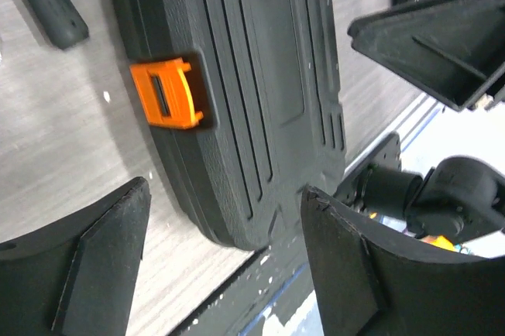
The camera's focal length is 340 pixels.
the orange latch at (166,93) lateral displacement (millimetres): 32 to the left
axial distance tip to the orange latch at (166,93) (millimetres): 59
